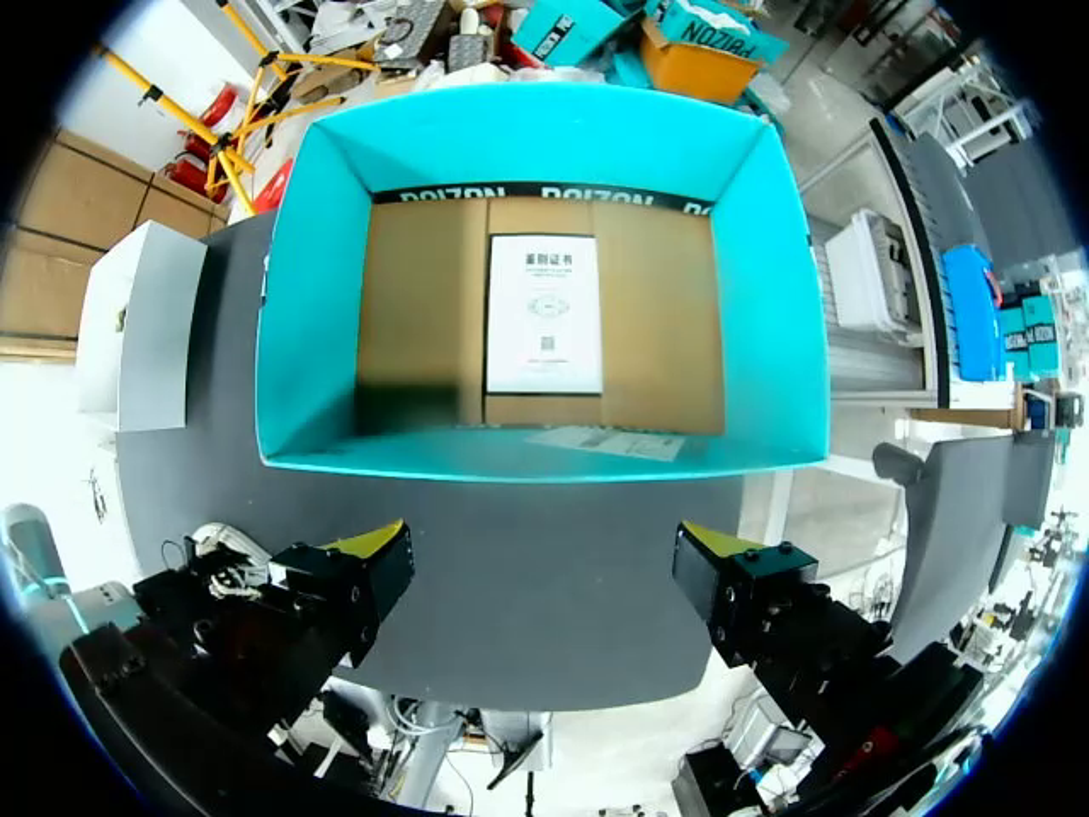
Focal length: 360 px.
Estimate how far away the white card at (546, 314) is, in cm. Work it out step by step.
Actual span: about 10.9 cm
Opposite edges: (489, 314), (599, 314)
Apparent span = 599 - 489 = 110 px
Distance from the camera = focal length * actual span / apparent span = 360 * 10.9 / 110 = 35.7 cm
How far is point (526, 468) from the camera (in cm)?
20.5
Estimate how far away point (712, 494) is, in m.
0.352
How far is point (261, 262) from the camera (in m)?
0.344
